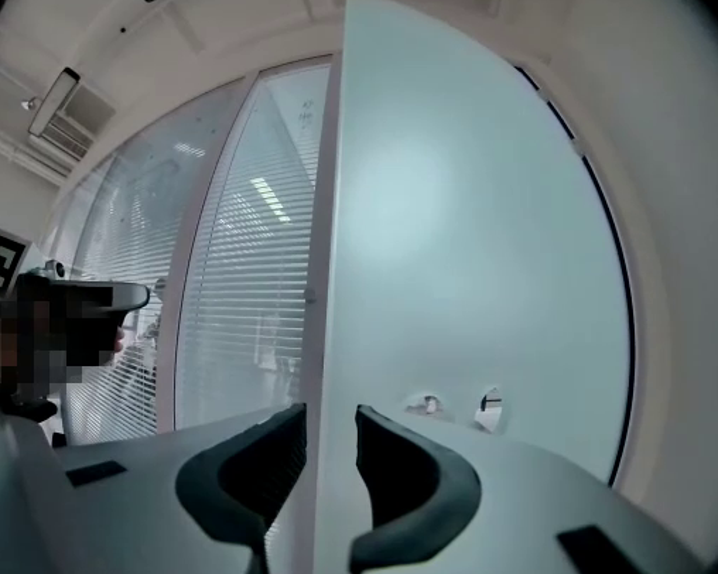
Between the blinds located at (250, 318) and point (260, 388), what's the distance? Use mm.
170 millimetres
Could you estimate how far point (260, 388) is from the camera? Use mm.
435 millimetres
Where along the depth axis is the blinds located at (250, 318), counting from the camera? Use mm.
475 millimetres
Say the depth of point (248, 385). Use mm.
437 millimetres
